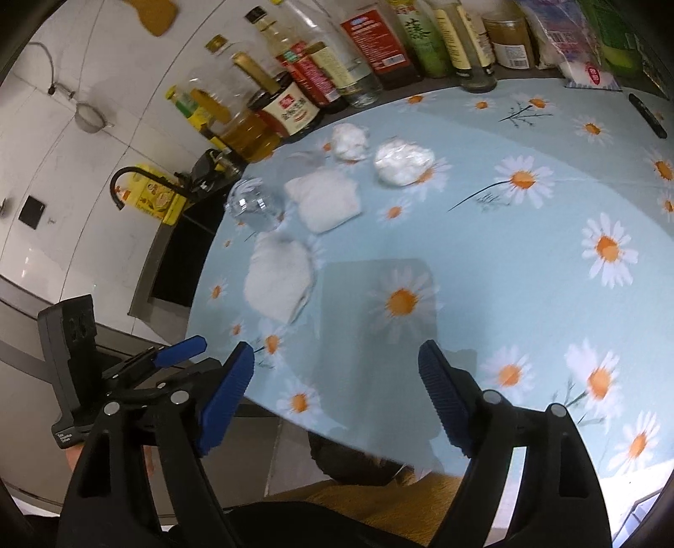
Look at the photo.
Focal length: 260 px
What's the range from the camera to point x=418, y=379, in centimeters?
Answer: around 17.4 centimeters
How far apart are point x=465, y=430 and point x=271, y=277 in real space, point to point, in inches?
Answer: around 8.2 inches
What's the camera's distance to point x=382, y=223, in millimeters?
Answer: around 245 millimeters
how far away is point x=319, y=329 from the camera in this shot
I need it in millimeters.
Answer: around 243 millimeters
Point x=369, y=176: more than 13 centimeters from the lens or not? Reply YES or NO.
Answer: YES
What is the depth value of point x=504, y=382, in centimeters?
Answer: around 13.6 centimeters
